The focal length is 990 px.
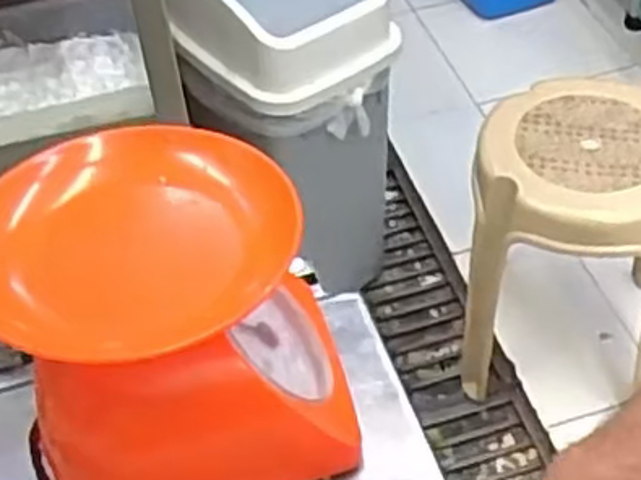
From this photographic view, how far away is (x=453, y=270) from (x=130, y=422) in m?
1.327

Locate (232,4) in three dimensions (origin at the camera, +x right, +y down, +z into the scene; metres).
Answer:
(-0.120, -0.325, 1.356)

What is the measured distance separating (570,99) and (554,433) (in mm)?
531

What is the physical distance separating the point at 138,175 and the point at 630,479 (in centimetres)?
29.1

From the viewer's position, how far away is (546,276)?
1.690 meters

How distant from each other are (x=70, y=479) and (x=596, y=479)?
1.029ft

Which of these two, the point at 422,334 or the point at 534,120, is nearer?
the point at 534,120

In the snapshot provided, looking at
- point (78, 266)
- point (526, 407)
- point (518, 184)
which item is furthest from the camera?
point (526, 407)

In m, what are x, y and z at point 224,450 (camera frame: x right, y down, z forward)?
(-0.051, 0.113, 0.543)

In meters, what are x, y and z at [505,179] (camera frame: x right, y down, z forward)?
(0.251, -0.082, 1.328)

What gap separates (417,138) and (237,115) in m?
0.647

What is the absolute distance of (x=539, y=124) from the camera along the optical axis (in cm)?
141.8

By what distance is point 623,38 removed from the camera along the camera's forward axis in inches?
91.10

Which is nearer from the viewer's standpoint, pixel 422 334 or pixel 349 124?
pixel 349 124

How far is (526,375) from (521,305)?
0.122m

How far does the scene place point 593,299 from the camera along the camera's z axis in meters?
1.694

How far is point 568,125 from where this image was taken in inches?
55.66

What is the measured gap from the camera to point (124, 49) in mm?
1380

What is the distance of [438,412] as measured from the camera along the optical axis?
1.605 metres

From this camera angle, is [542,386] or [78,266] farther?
[542,386]

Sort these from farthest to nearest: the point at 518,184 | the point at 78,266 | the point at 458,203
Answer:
1. the point at 458,203
2. the point at 518,184
3. the point at 78,266

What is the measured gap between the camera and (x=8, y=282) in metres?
0.453

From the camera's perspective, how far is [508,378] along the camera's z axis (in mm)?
1639
